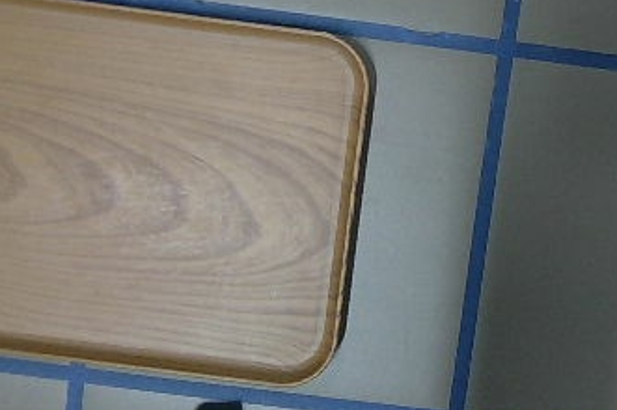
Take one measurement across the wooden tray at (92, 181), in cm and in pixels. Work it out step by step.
Real size ≈ 22.3 cm
Opposite edges: (80, 358), (123, 8)
Size in pixels = √((123 − 80)² + (358 − 8)²) = 353 px
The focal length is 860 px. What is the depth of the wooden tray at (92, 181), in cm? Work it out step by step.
Distance = focal length × real size ÷ size in pixels = 860 × 22.3 ÷ 353 = 54.3 cm
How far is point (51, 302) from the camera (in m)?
0.542
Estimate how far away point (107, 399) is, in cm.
55.0
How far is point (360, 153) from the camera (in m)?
0.539
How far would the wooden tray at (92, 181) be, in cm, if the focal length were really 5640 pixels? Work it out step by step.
Distance = focal length × real size ÷ size in pixels = 5640 × 22.3 ÷ 353 = 356.3 cm
